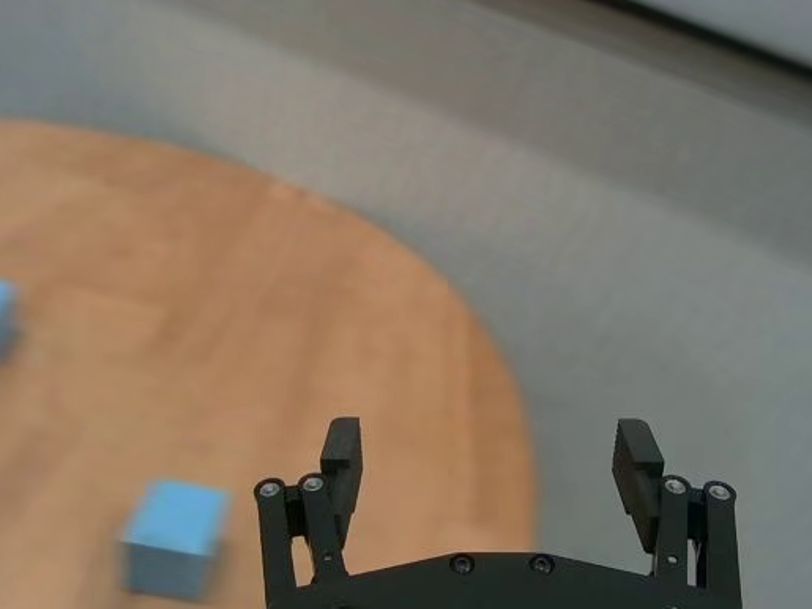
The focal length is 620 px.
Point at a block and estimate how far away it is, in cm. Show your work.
Position in the image: (175, 527)
Endpoints: (126, 528), (216, 550)
Span in the image = √((216 - 126)² + (550 - 528)²) = 93 px
True span ≈ 3.5 cm
Depth = focal length × true span / span in the image = 620 × 3.5 / 93 = 23.3 cm
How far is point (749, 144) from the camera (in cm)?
47.7
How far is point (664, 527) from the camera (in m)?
0.13
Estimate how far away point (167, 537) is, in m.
0.23
